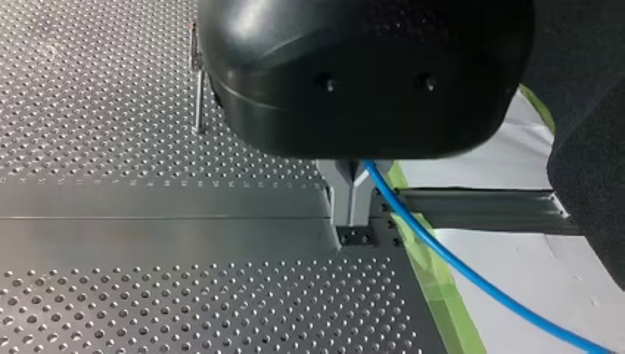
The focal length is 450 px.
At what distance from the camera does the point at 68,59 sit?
675 millimetres

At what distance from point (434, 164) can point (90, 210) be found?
503 millimetres

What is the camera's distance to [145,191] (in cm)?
55.4

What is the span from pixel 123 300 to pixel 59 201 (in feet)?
0.492

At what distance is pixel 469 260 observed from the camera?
615 millimetres

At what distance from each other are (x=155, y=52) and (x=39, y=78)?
0.179m

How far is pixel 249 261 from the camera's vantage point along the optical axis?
526 mm

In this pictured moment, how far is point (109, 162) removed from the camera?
1.866ft

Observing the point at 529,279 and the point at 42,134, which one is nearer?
the point at 42,134

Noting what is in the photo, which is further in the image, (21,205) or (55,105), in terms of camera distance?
(55,105)

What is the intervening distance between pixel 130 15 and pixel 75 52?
0.142m

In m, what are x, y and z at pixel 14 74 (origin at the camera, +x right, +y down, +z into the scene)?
(-0.425, -0.163, 0.627)

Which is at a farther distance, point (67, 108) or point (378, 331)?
point (67, 108)

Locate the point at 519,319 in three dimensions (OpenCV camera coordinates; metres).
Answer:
(0.255, 0.162, 0.568)

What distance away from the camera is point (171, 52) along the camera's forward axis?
0.749 metres

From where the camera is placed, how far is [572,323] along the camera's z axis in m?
0.587

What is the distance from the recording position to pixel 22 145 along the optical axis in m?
0.554
